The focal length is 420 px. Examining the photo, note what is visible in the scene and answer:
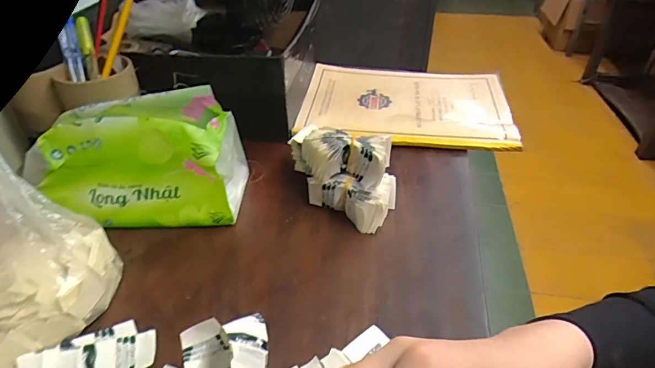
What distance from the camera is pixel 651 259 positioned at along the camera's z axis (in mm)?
1409

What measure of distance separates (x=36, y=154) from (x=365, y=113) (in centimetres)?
40.2

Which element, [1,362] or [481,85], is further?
[481,85]

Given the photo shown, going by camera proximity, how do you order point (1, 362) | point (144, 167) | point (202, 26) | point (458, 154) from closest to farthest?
point (1, 362)
point (144, 167)
point (458, 154)
point (202, 26)

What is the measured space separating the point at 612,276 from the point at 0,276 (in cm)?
164.7

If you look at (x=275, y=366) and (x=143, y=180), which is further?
(x=143, y=180)

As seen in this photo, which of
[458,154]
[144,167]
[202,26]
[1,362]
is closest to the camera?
[1,362]

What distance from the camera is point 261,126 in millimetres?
535

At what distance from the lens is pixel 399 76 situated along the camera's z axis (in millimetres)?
676

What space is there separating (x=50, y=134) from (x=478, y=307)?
0.427 metres

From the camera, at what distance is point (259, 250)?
0.406 m

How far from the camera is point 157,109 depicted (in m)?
0.414

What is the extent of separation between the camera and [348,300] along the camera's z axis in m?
0.361

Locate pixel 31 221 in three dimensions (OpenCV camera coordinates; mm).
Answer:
(-221, 28, 310)

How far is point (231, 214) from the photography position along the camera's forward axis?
422 millimetres

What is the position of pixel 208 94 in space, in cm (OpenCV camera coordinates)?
(-11.8, -8.9, 41.3)

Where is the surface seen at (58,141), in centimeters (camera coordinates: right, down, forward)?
(-26.2, -4.1, 40.6)

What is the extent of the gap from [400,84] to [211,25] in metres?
0.297

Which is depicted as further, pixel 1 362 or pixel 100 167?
pixel 100 167

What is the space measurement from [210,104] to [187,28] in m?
0.274

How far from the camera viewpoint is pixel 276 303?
1.177ft

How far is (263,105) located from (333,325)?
292 millimetres

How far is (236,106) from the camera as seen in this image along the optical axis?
523 mm
